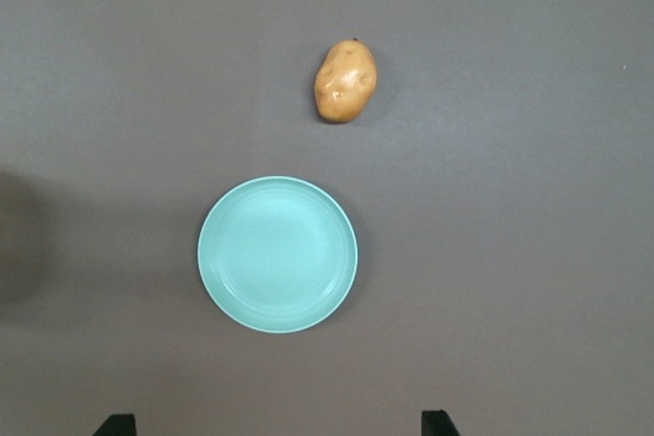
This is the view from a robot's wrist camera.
On the wrist camera, does the arm need to shift up or down to be pointed dead at the potato? Answer: Up.
How far sideways must you move the gripper to be aligned with the potato? Answer: 1.6 in to the right.
Along the direction of approach, how far does the potato lie ahead of the tips? Answer: 15.7 in.
